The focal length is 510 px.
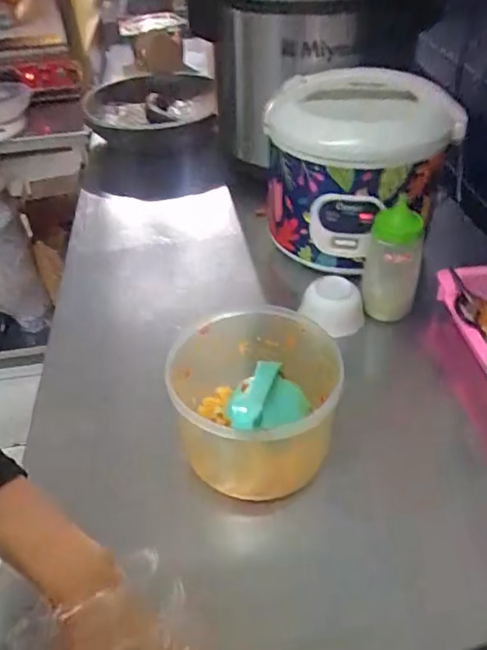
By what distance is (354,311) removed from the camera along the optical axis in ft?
2.200

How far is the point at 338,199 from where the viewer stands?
66.6 cm

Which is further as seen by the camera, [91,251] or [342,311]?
[91,251]

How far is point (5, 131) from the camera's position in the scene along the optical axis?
122.6 cm

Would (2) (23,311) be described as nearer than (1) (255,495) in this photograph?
No

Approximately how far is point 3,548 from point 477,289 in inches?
24.57

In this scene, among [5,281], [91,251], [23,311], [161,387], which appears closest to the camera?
[161,387]

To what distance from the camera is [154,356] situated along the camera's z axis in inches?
26.11

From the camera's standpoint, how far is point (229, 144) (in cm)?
107.8

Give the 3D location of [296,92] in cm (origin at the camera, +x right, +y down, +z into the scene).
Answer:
(7.0, -31.1, 67.8)

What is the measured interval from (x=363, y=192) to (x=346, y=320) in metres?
0.168

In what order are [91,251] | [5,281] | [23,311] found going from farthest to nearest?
[23,311] → [5,281] → [91,251]

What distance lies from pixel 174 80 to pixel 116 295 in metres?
0.671

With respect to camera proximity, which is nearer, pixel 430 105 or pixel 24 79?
pixel 430 105

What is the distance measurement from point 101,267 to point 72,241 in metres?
0.065

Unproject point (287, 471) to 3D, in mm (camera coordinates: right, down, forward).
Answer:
(43, 142, 494)

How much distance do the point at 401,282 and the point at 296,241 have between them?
0.560 feet

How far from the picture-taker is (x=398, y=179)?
2.079 feet

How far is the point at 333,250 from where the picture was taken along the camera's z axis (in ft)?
2.371

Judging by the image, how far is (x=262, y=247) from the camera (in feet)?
3.273

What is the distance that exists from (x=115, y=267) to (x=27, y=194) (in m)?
1.399

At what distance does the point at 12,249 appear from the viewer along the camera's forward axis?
151.8 cm

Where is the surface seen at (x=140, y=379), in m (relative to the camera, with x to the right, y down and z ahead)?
(-0.128, 0.068, 0.633)
